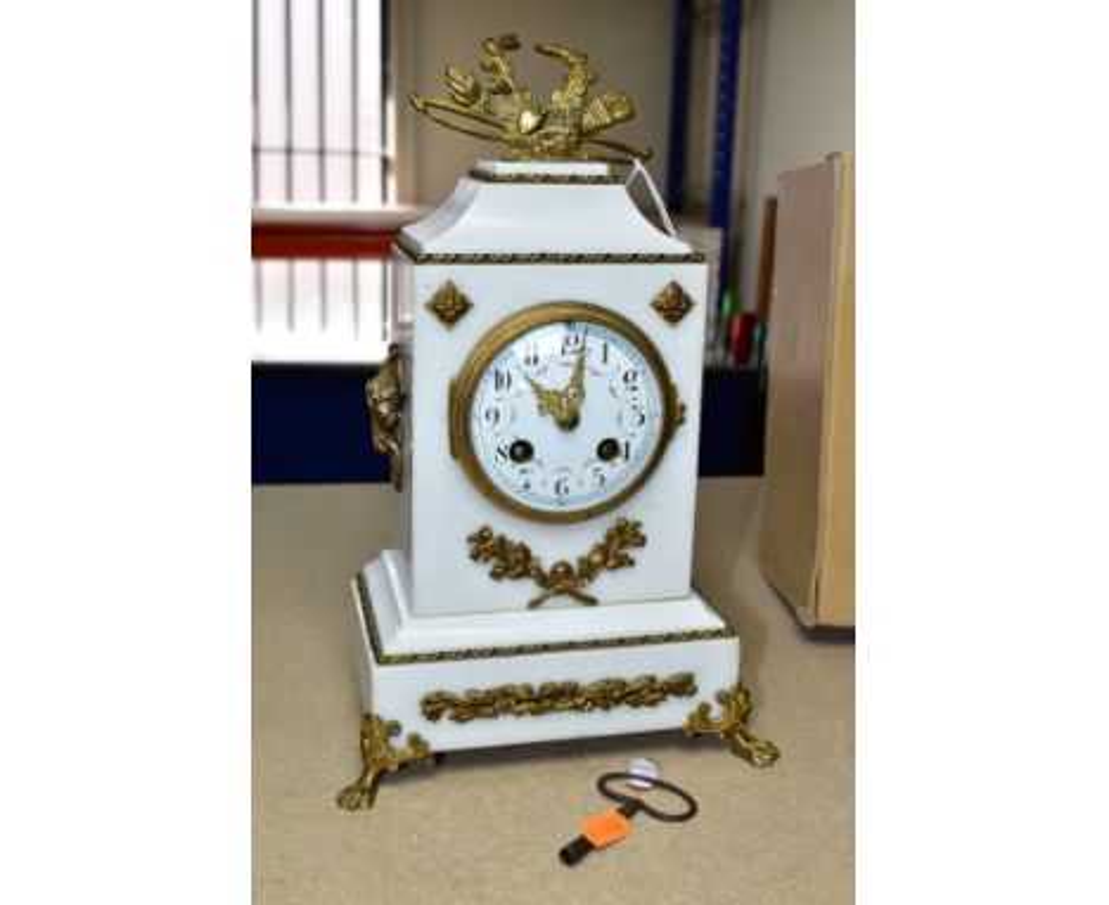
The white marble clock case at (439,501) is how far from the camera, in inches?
36.5
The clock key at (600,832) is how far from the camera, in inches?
34.3
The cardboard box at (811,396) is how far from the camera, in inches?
42.5
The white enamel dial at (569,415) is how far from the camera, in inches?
36.0
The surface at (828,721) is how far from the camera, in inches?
38.9
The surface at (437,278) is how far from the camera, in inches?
35.5
